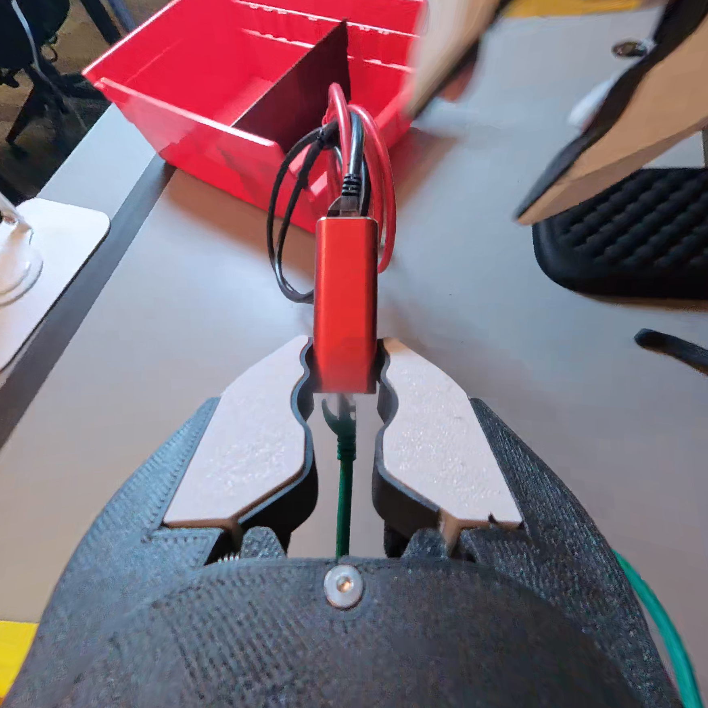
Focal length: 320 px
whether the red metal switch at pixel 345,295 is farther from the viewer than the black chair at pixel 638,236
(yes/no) no
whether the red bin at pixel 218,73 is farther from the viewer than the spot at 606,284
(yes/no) yes
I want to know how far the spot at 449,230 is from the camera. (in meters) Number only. 0.325
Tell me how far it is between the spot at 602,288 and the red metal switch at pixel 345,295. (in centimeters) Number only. 26.0
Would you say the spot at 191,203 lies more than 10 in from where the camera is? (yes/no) yes
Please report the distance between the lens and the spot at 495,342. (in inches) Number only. 10.7
